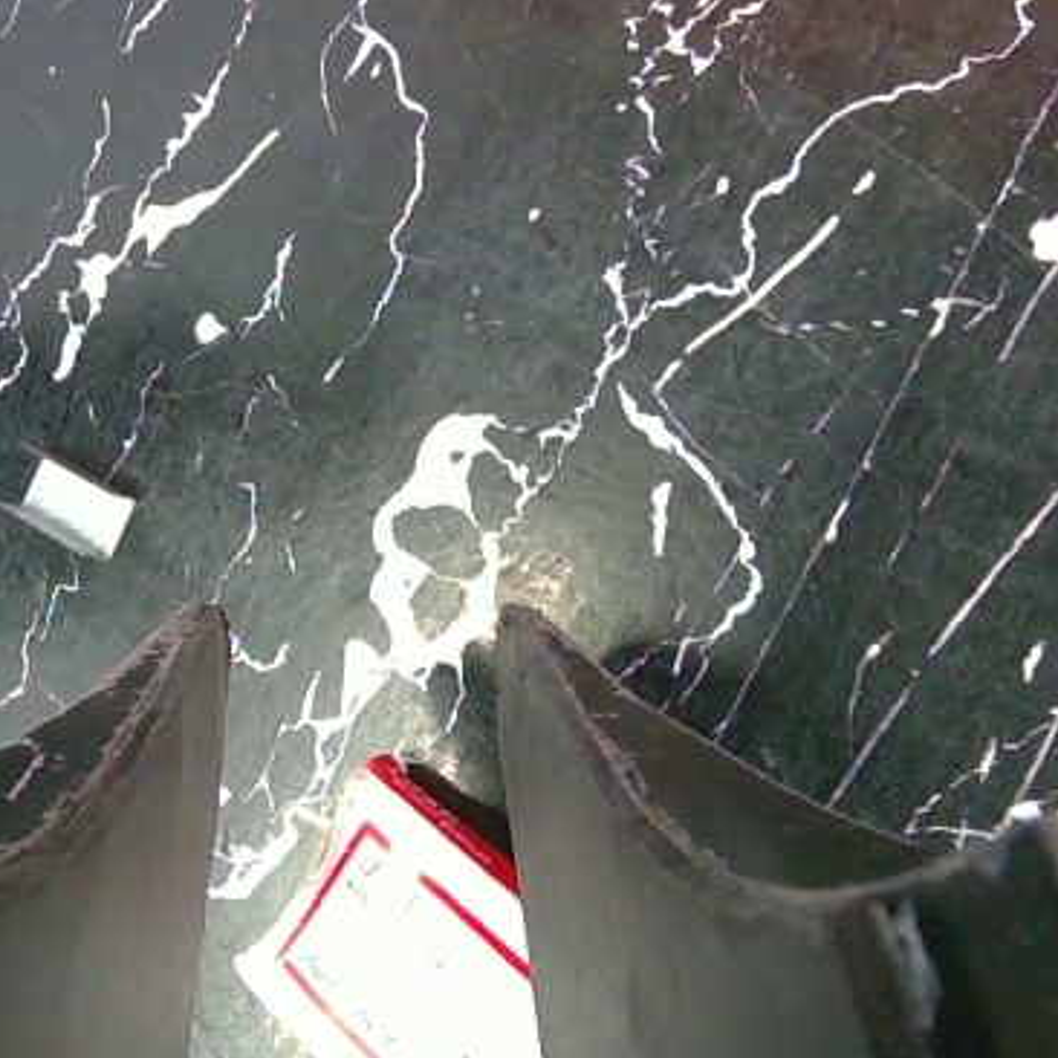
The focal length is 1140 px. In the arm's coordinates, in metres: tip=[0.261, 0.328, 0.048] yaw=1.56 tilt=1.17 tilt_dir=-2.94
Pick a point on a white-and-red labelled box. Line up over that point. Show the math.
White-and-red labelled box: pixel (388, 966)
Where the gripper would land: (463, 665)
Gap right in the image ≈ -0.010 m
Gap up in the image ≈ -0.044 m
Image right, in the arm's axes = (cos(yaw), sin(yaw)) = (cos(1.56), sin(1.56)) = (0.011, 1.000)
Image up, in the arm's axes = (-sin(yaw), cos(yaw)) = (-1.000, 0.011)
Move = gap right × image right + gap up × image up = -0.010 × (0.011, 1.000) + (-0.044) × (-1.000, 0.011) = (0.044, -0.010) m
Goal = tip + move = (0.261, 0.328) + (0.044, -0.010) = (0.305, 0.318) m
Length of the move = √(0.044² + (-0.010)²) = 0.045 m
Already lined up (within 0.02 m)? 0.045 ≥ 0.02, so no
